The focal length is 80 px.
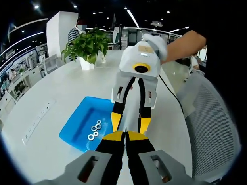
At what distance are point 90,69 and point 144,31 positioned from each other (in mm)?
6142

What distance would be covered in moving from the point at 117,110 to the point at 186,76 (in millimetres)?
3505

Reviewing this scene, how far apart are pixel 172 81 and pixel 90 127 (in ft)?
8.43

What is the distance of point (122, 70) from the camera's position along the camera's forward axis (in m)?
0.16

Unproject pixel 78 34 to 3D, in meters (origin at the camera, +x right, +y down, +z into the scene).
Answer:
(-0.765, -0.978, 1.023)

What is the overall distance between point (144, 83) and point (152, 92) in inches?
1.06

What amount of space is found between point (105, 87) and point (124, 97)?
252 mm

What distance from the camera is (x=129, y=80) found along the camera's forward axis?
0.17 meters

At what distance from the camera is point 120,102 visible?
16.9 cm

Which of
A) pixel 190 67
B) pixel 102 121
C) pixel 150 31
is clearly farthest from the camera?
pixel 150 31

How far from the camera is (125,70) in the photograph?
15.1 centimetres

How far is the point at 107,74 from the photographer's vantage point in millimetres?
533

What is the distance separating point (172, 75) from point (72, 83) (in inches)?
116.46

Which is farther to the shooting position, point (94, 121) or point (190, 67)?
point (190, 67)

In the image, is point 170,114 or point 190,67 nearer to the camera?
point 170,114

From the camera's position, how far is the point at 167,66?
134.46 inches

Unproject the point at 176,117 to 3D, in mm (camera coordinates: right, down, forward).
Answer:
(197, 91, 254)

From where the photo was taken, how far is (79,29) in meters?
0.99

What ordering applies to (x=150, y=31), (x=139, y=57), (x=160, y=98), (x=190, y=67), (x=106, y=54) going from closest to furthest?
(x=139, y=57) < (x=160, y=98) < (x=106, y=54) < (x=190, y=67) < (x=150, y=31)

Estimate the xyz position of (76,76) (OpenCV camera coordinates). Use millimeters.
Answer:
(-344, -120, 541)

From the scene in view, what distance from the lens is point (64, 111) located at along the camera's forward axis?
10.66 inches

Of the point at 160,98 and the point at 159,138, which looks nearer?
the point at 159,138

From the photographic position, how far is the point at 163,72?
0.60m
